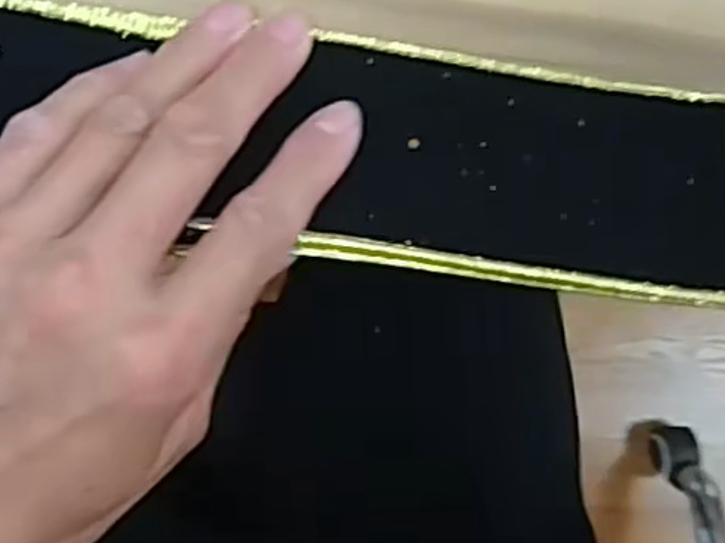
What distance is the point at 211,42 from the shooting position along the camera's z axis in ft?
0.78

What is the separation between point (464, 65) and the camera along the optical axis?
0.26m

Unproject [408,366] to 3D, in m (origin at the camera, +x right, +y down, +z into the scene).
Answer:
(0.025, 0.053, 0.530)

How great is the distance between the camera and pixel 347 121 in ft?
0.80

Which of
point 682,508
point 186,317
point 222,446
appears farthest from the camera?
point 682,508

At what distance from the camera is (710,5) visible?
0.29 meters

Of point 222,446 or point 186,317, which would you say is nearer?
point 186,317

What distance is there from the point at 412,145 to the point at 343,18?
0.04 m

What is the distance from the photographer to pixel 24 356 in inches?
7.85

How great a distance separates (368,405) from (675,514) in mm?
658

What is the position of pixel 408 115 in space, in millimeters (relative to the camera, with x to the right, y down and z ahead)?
(12, -41, 253)

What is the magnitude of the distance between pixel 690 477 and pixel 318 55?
932 millimetres

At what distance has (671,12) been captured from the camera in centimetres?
28.4

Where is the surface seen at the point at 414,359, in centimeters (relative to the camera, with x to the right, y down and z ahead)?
(2.9, 4.9, 53.1)

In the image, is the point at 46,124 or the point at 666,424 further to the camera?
the point at 666,424

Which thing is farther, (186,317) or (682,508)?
(682,508)

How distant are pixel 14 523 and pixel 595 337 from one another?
988mm

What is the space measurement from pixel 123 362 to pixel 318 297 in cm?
32.8

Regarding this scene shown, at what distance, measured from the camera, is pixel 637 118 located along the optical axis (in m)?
0.26

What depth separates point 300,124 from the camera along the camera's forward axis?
0.789ft

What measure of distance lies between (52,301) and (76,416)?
1.00 inches

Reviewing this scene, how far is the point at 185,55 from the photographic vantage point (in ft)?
0.77

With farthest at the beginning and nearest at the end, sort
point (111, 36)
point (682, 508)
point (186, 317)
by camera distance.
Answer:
1. point (682, 508)
2. point (111, 36)
3. point (186, 317)
